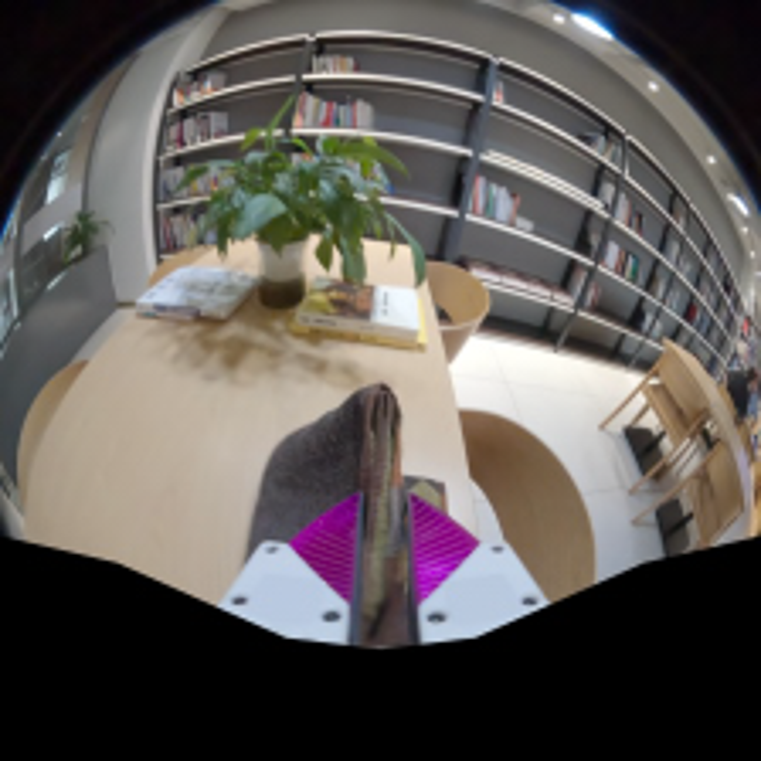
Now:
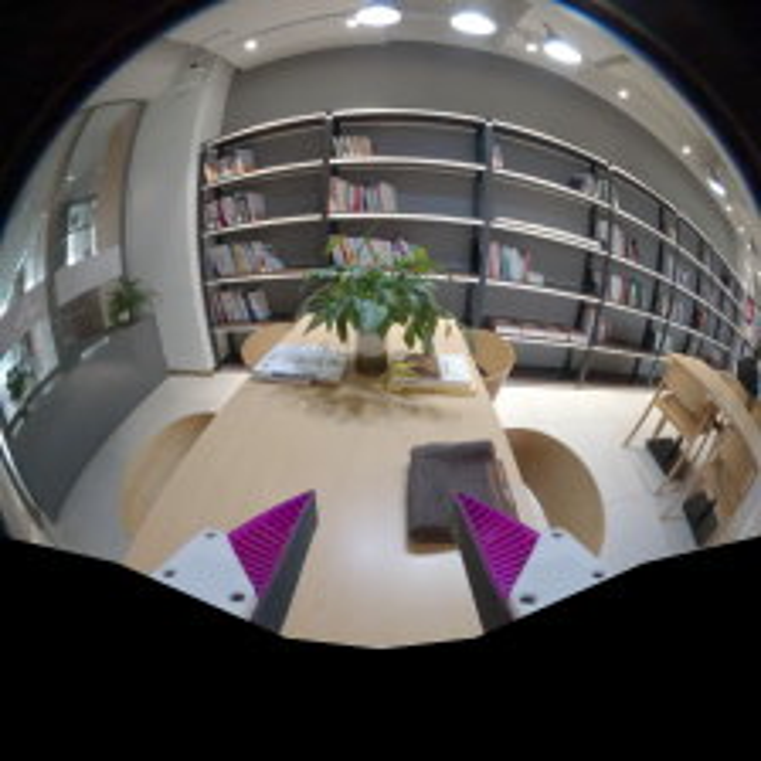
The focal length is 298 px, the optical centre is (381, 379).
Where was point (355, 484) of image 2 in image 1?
[190, 493]
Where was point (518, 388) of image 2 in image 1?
[487, 341]
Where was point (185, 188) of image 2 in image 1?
[150, 114]
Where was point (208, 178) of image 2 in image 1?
[175, 102]
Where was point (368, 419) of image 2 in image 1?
[245, 377]
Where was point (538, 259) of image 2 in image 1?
[530, 205]
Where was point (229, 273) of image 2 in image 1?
[181, 195]
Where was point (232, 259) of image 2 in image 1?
[185, 180]
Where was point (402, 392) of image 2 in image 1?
[310, 336]
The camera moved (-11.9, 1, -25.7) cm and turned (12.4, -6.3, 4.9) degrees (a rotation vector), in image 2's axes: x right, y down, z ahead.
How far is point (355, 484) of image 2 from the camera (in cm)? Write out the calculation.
Match in image 1: (190, 493)
Lens distortion: too large to triangulate
Estimated depth ≈ 49.6 cm
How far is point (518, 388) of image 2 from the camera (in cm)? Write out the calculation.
Match in image 1: (487, 341)
Lens distortion: too large to triangulate
Estimated depth ≈ 222.1 cm
